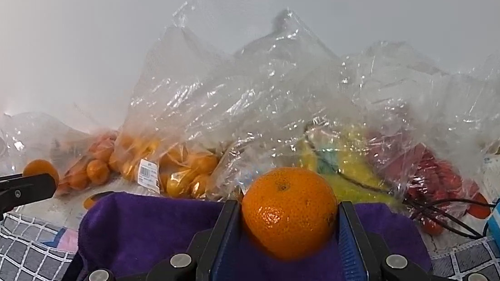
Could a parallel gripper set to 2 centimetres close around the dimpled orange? No
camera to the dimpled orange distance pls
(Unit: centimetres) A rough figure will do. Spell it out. Ten centimetres
